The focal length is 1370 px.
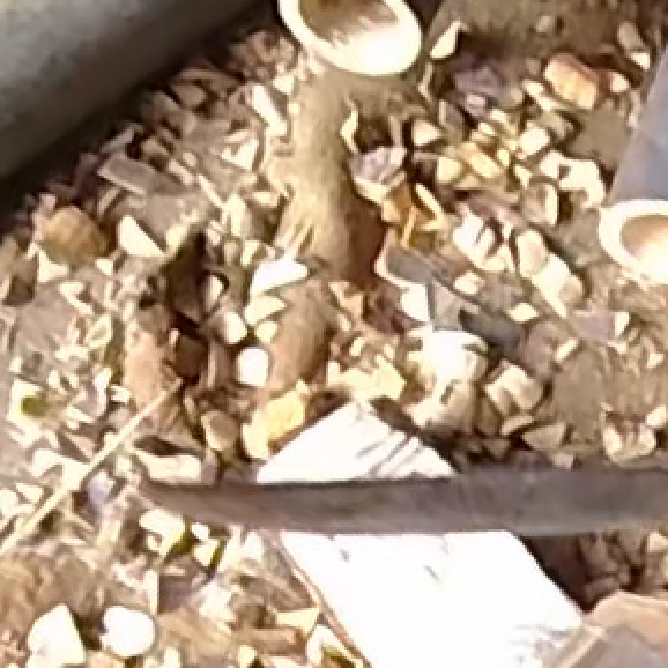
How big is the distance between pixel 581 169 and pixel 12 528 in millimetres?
313

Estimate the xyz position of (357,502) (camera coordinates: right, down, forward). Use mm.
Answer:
(6, 44, 363)

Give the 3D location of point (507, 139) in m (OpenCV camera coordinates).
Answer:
(0.085, -0.095, 0.669)

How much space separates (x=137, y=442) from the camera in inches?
22.27

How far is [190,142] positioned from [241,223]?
0.210 ft

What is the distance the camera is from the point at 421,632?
52.2 centimetres

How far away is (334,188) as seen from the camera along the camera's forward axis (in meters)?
0.630

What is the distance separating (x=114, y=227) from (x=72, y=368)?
7.7 centimetres

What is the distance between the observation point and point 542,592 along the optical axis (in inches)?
20.70

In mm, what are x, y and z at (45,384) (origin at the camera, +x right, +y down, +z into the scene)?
(-126, 22, 597)

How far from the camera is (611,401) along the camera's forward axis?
602 millimetres

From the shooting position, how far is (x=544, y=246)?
641 millimetres

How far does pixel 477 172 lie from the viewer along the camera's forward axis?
2.155 ft

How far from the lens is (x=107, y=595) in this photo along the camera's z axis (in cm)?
53.8

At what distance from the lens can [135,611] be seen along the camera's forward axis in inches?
21.08
